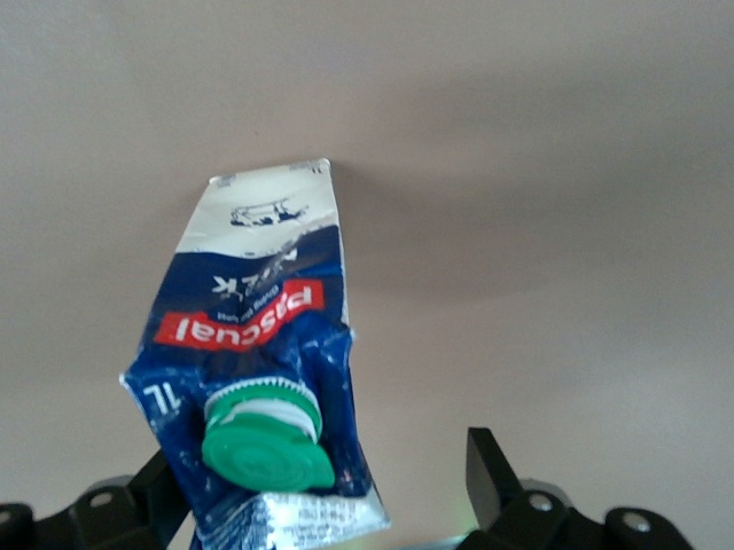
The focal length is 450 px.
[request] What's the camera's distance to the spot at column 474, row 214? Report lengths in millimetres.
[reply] Looks like 303 mm.
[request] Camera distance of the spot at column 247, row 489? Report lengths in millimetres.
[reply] Depth: 119 mm.
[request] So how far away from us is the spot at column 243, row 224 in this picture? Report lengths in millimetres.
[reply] Approximately 191 mm.
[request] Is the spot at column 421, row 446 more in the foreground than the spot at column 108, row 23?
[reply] No
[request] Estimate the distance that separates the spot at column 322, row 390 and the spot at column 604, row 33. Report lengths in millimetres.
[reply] Straight line: 264 mm.
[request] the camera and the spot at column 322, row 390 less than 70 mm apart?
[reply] No
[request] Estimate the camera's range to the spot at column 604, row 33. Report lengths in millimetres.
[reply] The spot at column 604, row 33 sits about 254 mm away.
